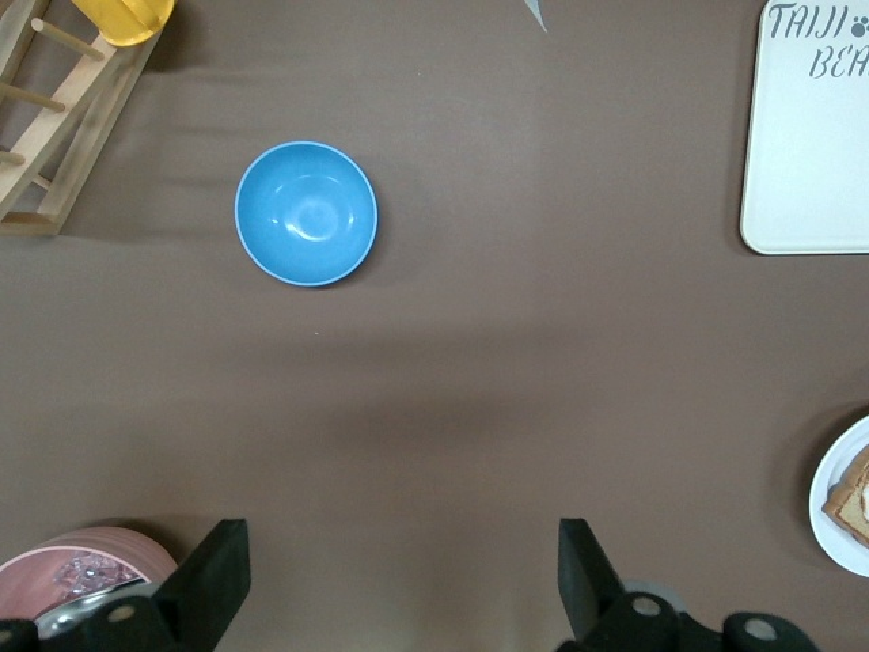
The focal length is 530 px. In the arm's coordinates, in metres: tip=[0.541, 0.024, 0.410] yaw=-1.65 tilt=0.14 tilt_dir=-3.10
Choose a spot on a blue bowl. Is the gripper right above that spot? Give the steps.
Blue bowl: pixel (306, 204)
Where the gripper would land: (422, 303)
Error right in the picture ≈ -0.115 m
Error up in the picture ≈ 0.106 m
Picture right, in the arm's axes = (cos(yaw), sin(yaw)) = (cos(-1.65), sin(-1.65)) = (-0.079, -0.997)
Picture up, in the arm's axes = (-sin(yaw), cos(yaw)) = (0.997, -0.079)
Move = error right × picture right + error up × picture up = -0.115 × (-0.079, -0.997) + 0.106 × (0.997, -0.079) = (0.115, 0.106) m
Target = tip + move = (0.541, 0.024) + (0.115, 0.106) = (0.656, 0.130) m
Length of the move = √(0.115² + 0.106²) = 0.156 m
Lined up (within 0.02 m)? 0.156 ≥ 0.02, so no
